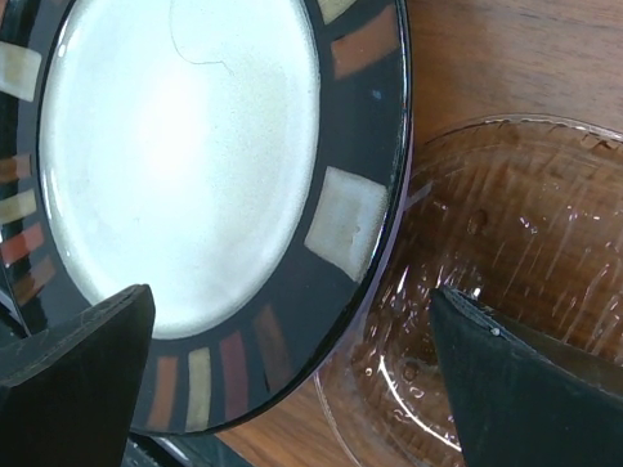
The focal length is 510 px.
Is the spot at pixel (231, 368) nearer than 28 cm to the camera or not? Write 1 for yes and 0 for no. 1
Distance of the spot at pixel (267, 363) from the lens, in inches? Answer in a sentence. From the lens, the spot at pixel (267, 363) is about 6.1 in away.
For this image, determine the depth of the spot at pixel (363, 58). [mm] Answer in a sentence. The spot at pixel (363, 58) appears at a camera distance of 134 mm.
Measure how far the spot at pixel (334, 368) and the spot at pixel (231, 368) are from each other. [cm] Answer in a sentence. The segment joining the spot at pixel (334, 368) and the spot at pixel (231, 368) has a length of 5.9 cm.
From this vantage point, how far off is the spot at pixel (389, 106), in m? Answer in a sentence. The camera is separated from the spot at pixel (389, 106) by 0.127 m.
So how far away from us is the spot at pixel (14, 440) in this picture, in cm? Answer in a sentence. From the lens, the spot at pixel (14, 440) is about 7.5 cm away.
